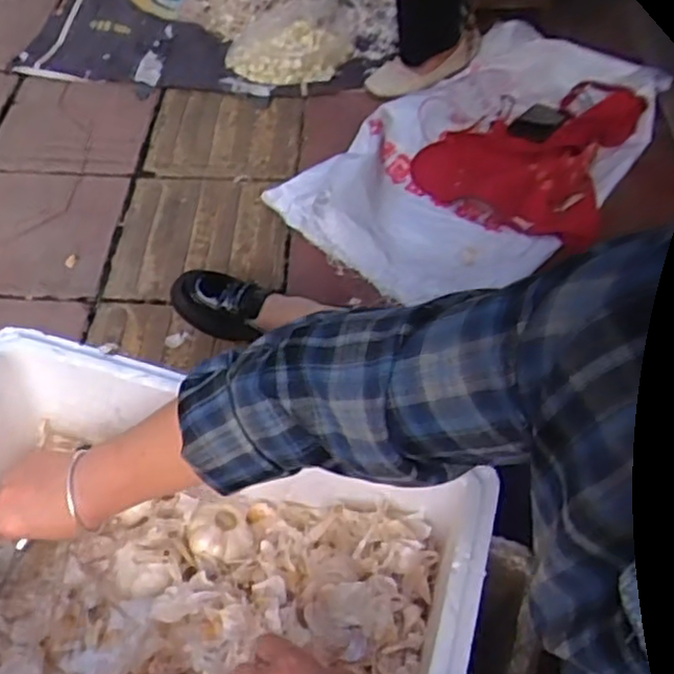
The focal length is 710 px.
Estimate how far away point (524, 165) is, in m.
1.307
